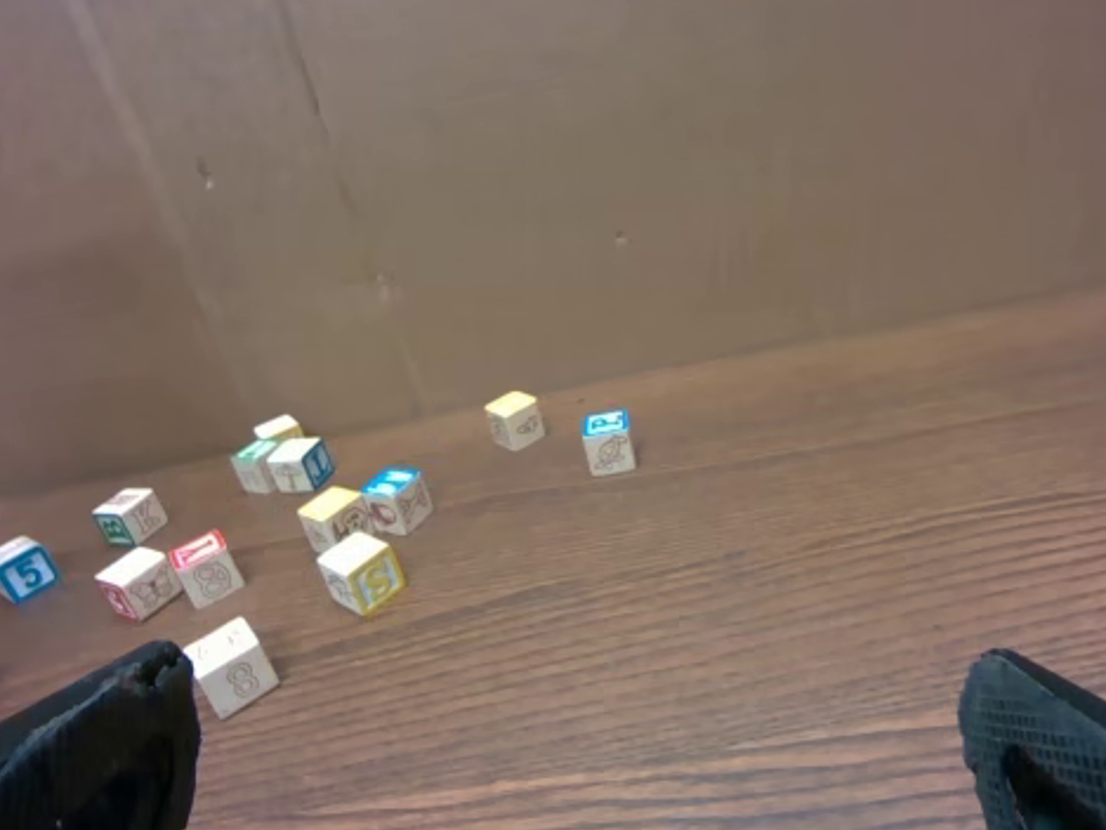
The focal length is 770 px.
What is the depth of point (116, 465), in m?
0.677
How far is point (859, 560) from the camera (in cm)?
37.2
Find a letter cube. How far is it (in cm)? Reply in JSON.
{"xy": [203, 562], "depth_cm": 45.1}
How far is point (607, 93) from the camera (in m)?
0.536
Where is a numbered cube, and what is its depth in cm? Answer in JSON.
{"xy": [359, 569], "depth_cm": 40.7}
